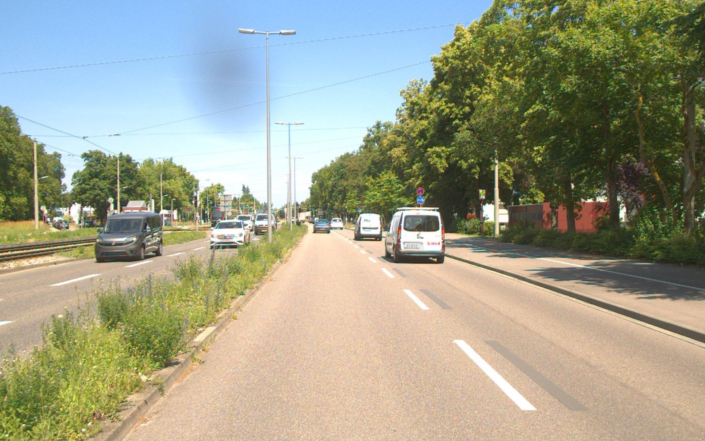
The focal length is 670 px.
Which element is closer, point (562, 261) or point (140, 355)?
point (140, 355)

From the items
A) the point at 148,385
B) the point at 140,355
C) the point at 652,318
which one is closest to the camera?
the point at 148,385

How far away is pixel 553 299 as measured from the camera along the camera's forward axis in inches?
504

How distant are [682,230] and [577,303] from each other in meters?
10.5

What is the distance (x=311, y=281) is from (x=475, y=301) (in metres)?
4.91

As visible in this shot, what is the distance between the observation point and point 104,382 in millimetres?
5414

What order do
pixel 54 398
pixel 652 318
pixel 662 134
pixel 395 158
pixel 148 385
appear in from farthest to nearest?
pixel 395 158 → pixel 662 134 → pixel 652 318 → pixel 148 385 → pixel 54 398

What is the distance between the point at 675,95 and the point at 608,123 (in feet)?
15.5

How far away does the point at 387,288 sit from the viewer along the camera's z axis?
47.7ft

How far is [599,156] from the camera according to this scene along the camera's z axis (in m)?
25.3

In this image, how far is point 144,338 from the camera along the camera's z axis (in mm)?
6323

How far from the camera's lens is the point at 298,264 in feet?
71.1

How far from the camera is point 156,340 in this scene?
6.21 meters

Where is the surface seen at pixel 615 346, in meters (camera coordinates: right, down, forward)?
(3.26, 1.48, 8.29)

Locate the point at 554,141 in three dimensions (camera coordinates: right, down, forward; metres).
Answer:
(8.35, -3.09, 27.59)

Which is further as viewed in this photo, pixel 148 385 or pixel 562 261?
pixel 562 261

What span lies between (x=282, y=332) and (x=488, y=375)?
3.24 m

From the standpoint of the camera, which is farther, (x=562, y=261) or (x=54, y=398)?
(x=562, y=261)

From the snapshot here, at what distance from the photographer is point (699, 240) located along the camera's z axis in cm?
1801

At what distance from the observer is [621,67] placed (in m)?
23.2

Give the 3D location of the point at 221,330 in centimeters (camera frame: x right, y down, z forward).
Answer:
(-173, 138, 884)

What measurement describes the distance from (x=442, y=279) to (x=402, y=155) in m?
63.4

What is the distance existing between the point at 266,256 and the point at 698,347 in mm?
13766
